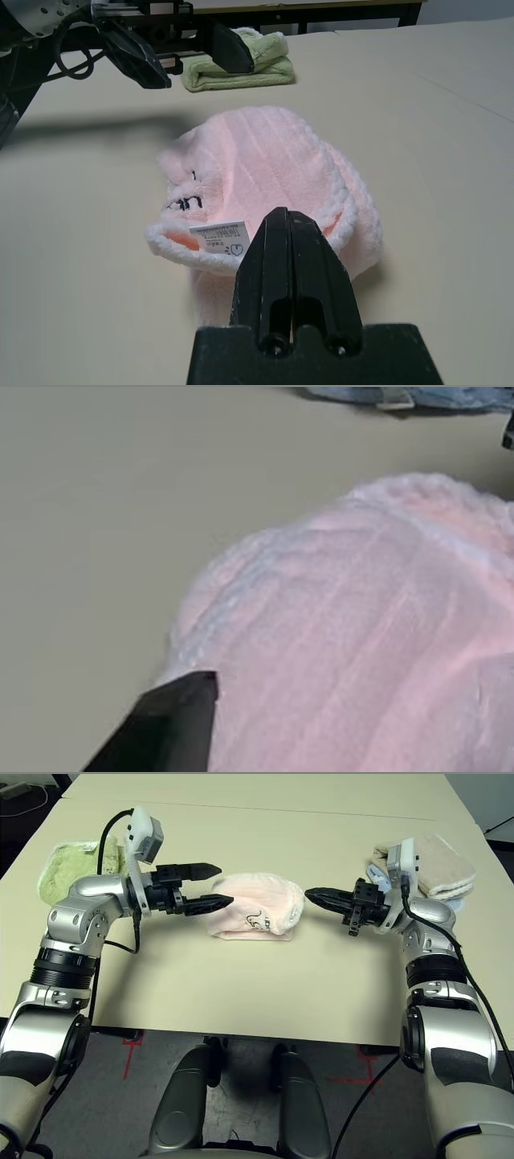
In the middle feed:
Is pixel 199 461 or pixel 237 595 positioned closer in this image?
pixel 237 595

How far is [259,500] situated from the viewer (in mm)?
361

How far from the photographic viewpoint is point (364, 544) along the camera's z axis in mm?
207

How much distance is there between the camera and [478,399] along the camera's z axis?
17.10 inches

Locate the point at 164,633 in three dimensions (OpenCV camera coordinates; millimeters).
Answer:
(-35, 21, 285)

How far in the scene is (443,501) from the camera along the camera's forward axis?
9.46 inches

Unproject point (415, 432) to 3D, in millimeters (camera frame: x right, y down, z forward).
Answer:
(93, -86, 424)

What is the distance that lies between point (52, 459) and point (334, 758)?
27.9 centimetres

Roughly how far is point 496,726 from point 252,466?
243mm

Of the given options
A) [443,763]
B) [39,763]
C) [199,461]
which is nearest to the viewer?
[443,763]

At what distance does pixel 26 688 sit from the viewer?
262mm

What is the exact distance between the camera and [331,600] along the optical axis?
0.607 feet

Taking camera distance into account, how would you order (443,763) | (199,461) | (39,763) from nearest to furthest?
(443,763), (39,763), (199,461)

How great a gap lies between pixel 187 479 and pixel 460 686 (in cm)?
22.8

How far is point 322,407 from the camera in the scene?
44.4cm

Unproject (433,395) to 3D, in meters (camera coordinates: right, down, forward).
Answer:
(0.105, -0.108, 0.425)

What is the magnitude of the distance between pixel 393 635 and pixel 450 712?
2.4 centimetres

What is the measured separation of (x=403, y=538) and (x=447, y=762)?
0.077m

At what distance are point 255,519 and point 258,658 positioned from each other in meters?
0.182

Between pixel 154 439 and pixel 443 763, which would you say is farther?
pixel 154 439

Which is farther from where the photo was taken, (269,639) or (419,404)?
(419,404)

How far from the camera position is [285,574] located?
194mm

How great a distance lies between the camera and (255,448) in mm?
401
